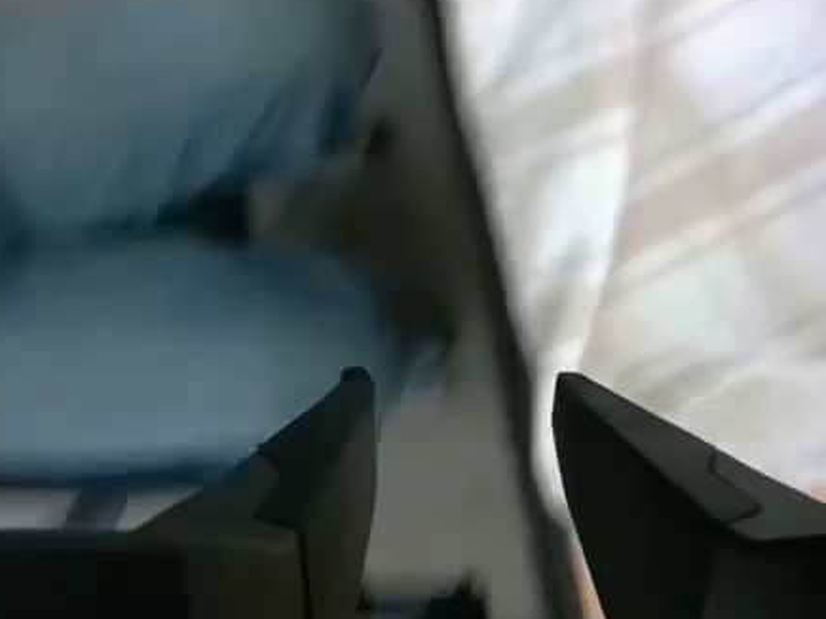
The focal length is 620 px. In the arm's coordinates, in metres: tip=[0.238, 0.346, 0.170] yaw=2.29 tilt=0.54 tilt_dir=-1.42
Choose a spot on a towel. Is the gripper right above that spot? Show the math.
Towel: at (775, 223)
Where the gripper would land: (634, 314)
Offset right in the picture: about 0.050 m
Offset up in the picture: about 0.037 m
Picture right, in the arm's axes = (cos(yaw), sin(yaw)) = (cos(2.29), sin(2.29)) = (-0.659, 0.752)
Picture up, in the arm's axes = (-sin(yaw), cos(yaw)) = (-0.752, -0.659)
Move = offset right * picture right + offset up * picture up = 0.050 * (-0.659, 0.752) + 0.037 * (-0.752, -0.659) = (-0.061, 0.013) m
New position = tip + move = (0.238, 0.346) + (-0.061, 0.013) = (0.177, 0.359) m
Distance to move = sqrt((-0.061)^2 + 0.013^2) = 0.062 m
Lined up (within 0.02 m)? 0.062 >= 0.02, so no
